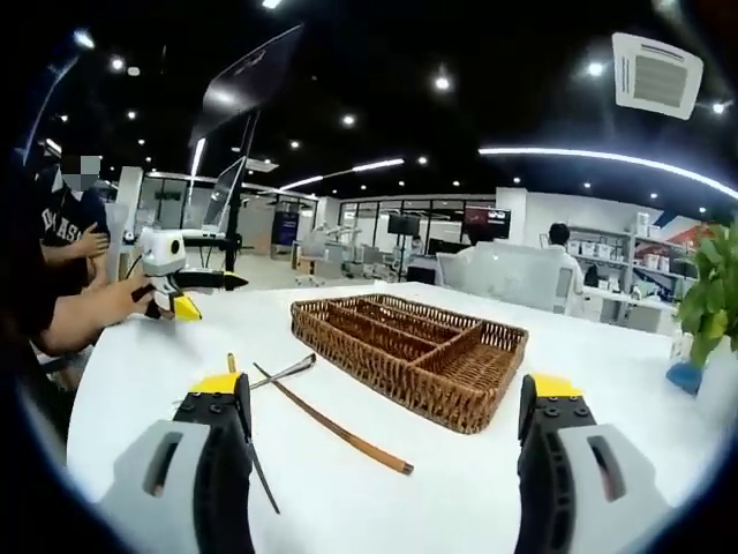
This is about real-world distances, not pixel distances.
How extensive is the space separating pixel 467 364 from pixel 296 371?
10.03 inches

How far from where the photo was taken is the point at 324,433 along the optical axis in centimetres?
18.3

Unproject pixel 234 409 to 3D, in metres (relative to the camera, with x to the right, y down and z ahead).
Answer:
(-0.056, 0.053, 0.069)

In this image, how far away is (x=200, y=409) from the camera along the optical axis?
2.43 inches

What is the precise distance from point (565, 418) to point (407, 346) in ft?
1.051

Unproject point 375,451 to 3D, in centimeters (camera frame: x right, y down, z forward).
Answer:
(-0.6, 15.3, 16.3)

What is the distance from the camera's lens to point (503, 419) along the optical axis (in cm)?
20.0

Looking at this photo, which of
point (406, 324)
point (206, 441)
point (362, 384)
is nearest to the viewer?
point (206, 441)

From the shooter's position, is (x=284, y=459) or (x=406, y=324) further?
(x=406, y=324)

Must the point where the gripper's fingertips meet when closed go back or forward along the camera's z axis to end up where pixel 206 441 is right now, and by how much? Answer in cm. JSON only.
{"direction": "back", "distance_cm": 8.1}

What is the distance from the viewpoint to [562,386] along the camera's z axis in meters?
0.077

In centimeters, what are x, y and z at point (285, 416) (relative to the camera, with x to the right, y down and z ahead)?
(-9.9, 14.9, 20.2)

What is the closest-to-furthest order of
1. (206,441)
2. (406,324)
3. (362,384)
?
1. (206,441)
2. (362,384)
3. (406,324)

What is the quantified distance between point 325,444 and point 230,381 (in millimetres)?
130

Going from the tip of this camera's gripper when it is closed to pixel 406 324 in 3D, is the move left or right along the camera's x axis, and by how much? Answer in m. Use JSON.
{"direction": "right", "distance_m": 0.036}

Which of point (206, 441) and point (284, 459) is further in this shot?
point (284, 459)

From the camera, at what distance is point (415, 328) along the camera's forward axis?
1.468ft

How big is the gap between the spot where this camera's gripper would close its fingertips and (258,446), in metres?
0.149

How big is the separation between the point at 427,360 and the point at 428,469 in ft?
0.483

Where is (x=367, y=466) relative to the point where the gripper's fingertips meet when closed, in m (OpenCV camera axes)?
(-0.023, 0.098, 0.016)

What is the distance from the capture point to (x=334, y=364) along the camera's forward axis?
349 millimetres

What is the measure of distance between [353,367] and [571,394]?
0.287 metres

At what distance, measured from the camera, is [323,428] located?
19.1cm

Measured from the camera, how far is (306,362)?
33.5 centimetres

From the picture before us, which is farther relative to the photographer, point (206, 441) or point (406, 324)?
point (406, 324)

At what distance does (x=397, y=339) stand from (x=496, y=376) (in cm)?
16.7

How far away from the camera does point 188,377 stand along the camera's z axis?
0.218m
